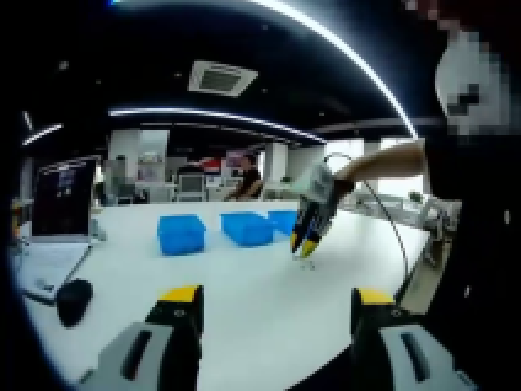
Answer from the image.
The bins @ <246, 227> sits 0.43 meters from the camera.
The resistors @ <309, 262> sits 0.36 meters from the camera.
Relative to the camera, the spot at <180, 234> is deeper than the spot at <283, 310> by 0.14 meters.
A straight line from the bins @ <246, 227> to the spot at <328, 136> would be 5.20 meters long.
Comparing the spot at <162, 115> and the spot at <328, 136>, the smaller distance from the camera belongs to the spot at <162, 115>.
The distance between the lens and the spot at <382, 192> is 4.07 meters.
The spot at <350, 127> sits 3.61 meters from the camera.
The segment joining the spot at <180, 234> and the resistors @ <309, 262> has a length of 0.30 meters.
